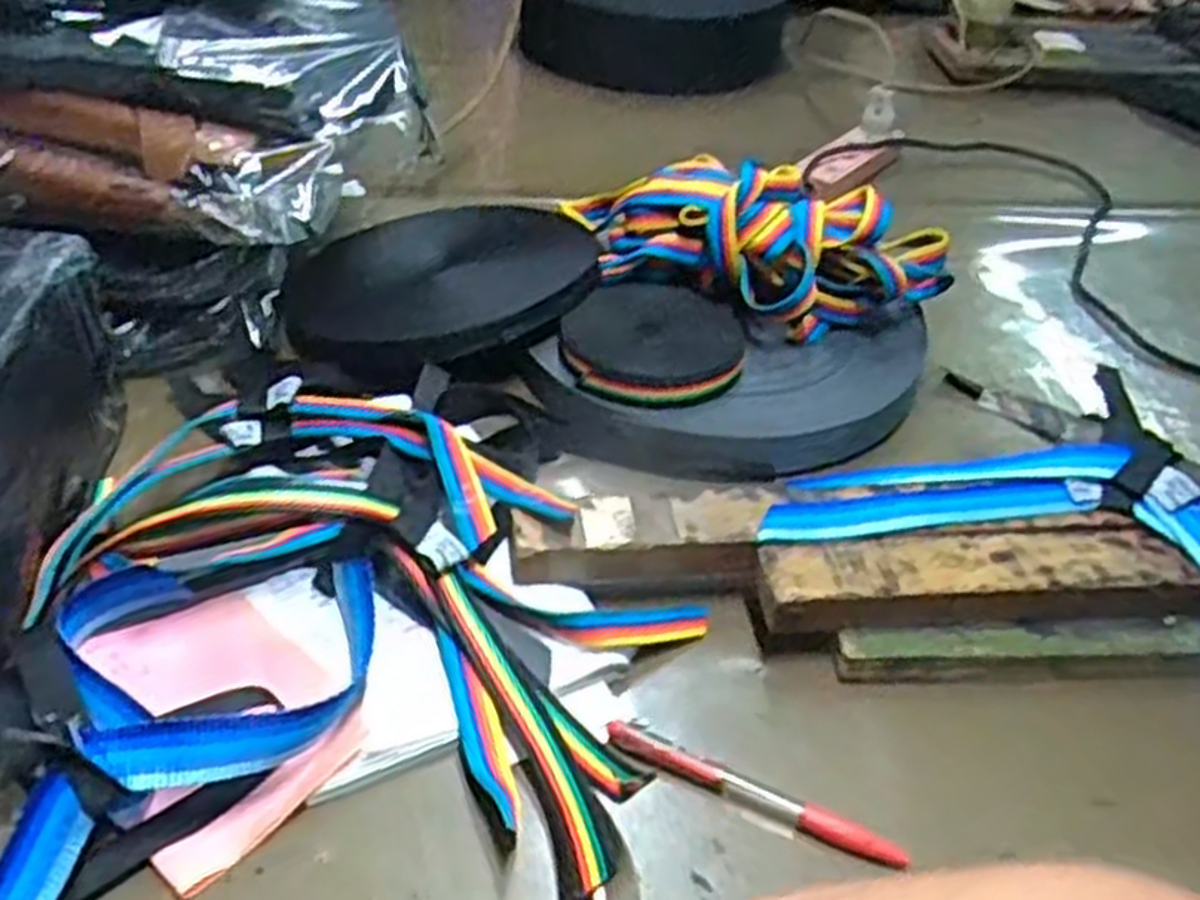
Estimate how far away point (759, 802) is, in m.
0.445
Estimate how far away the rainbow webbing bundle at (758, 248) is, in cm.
70.1
